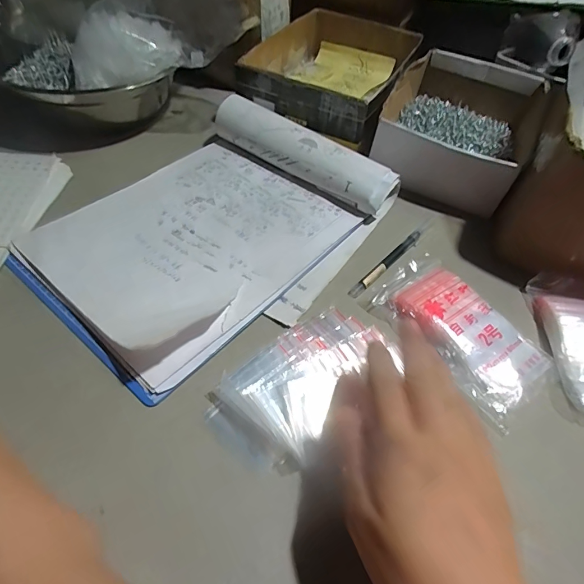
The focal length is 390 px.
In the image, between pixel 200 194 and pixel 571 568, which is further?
pixel 200 194

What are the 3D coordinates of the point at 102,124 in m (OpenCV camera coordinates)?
(-0.244, -0.215, 0.511)

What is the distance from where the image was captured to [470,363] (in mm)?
323

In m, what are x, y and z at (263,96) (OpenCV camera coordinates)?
(-0.036, -0.242, 0.505)

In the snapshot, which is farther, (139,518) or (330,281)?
(330,281)

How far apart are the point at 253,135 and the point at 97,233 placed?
207 mm

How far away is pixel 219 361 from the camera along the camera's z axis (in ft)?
1.03

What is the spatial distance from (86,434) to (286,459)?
0.14m

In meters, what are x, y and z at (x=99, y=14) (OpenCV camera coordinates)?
(-0.243, -0.348, 0.508)

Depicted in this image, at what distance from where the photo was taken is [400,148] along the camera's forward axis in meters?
0.47

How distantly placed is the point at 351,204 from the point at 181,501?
31.9 cm

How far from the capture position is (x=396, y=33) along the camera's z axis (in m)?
0.62

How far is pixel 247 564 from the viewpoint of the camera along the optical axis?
22.6cm

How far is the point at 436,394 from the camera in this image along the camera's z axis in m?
0.23

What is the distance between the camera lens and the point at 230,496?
249mm

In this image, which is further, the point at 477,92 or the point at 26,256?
the point at 477,92

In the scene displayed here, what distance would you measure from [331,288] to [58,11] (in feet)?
1.72

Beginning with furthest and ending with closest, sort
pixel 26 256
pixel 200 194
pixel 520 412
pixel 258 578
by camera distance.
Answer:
1. pixel 200 194
2. pixel 26 256
3. pixel 520 412
4. pixel 258 578

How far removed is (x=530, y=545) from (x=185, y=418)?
9.40 inches

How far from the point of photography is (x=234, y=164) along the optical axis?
47.6 centimetres

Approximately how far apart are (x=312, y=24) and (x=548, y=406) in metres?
0.61

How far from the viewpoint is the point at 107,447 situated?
10.14 inches

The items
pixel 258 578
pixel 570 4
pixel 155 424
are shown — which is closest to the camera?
pixel 258 578
